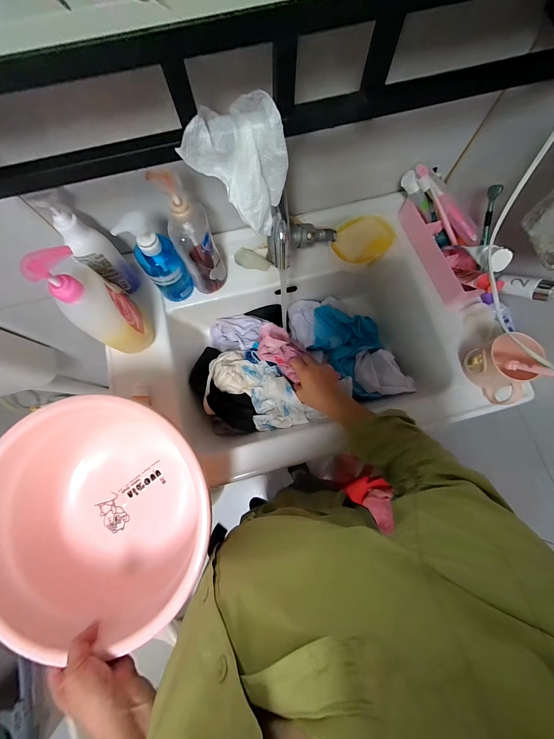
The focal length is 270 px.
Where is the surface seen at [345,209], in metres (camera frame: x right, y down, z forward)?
(0.153, -0.357, 0.593)

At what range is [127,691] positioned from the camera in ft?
1.003

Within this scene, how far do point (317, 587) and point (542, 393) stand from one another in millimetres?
517

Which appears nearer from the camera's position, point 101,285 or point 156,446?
point 101,285

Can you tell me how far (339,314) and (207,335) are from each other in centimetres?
32.7

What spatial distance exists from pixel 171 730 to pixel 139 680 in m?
0.190

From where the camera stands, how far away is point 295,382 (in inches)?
20.33

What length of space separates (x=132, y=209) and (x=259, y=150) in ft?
1.022

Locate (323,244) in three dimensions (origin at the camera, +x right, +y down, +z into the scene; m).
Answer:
(0.100, -0.268, 0.571)

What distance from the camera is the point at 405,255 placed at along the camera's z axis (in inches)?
22.90

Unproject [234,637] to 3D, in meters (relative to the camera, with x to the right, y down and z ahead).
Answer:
(-0.035, 0.220, 0.218)

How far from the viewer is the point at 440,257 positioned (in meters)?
0.517

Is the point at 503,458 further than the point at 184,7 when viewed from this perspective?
Yes

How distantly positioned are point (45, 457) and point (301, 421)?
0.430 meters

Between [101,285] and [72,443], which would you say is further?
[72,443]

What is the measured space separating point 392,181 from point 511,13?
23.3 cm

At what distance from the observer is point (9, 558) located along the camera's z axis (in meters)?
0.381

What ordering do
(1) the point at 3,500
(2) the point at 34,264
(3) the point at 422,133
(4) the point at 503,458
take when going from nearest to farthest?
1. (2) the point at 34,264
2. (1) the point at 3,500
3. (3) the point at 422,133
4. (4) the point at 503,458

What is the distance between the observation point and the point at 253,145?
0.294m

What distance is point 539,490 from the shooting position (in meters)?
0.544

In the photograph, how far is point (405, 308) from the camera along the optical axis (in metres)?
0.614

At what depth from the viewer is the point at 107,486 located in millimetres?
473

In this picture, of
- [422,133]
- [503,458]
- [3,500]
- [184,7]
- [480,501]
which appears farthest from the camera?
[503,458]
